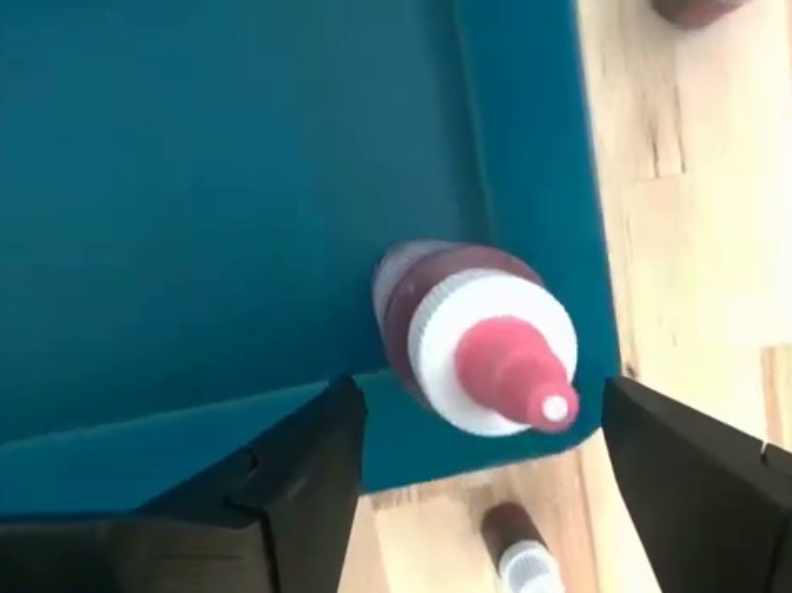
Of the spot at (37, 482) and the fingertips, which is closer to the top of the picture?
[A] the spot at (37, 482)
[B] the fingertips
[B] the fingertips
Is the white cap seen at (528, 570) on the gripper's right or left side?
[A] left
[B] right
[B] right
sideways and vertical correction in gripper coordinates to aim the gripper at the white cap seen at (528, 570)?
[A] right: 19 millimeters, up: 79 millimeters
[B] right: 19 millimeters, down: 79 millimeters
[B] right: 19 millimeters, down: 79 millimeters
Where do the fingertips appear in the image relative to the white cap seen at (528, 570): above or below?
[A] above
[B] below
[A] above
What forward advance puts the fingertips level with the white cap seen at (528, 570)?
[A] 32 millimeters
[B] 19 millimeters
[A] 32 millimeters
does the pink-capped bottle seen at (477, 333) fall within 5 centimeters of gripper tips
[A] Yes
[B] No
[A] Yes
